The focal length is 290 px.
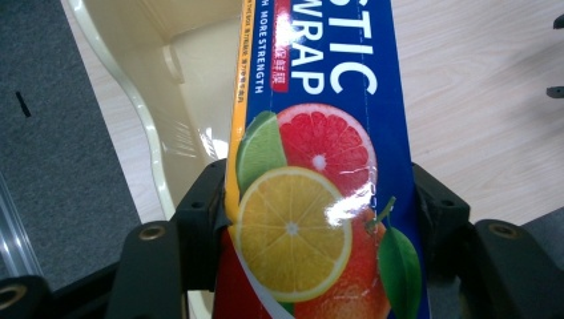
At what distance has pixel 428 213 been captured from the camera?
0.076m

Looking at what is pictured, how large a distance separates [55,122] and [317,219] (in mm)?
1221

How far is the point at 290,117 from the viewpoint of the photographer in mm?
87

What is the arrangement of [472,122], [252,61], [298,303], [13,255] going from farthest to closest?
[13,255], [472,122], [252,61], [298,303]

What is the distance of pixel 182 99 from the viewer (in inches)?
15.22

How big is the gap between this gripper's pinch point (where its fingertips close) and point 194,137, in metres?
0.295

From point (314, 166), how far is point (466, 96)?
1.463ft

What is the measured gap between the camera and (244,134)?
8.6 cm

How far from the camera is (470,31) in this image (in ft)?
1.431

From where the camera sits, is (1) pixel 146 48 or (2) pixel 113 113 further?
(2) pixel 113 113

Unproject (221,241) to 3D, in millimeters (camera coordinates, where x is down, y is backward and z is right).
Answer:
(22, -78, -16)

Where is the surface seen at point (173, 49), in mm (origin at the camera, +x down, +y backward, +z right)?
(-150, -392, -148)

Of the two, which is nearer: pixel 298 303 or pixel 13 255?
pixel 298 303

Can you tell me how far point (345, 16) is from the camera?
0.102m

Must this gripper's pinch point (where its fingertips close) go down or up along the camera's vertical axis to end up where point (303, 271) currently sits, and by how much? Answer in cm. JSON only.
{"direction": "down", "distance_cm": 2.2}

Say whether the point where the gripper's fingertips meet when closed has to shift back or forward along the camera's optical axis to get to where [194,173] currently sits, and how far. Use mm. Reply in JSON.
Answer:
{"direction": "forward", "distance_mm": 213}

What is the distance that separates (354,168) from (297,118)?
2.2cm

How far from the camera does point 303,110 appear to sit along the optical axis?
8.8 cm

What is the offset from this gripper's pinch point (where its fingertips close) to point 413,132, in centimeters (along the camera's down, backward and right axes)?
(-4.7, -30.4, 18.0)

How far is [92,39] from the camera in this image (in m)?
0.205

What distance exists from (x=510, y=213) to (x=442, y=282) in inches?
17.73

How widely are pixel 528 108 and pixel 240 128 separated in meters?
0.523

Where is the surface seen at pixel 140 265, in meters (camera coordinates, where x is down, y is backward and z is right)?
(0.021, -0.058, -0.029)

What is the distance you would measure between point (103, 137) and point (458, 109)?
1.058 metres

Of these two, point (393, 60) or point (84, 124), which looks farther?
point (84, 124)

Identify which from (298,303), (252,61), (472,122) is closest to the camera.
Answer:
(298,303)

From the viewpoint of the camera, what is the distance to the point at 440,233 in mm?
73
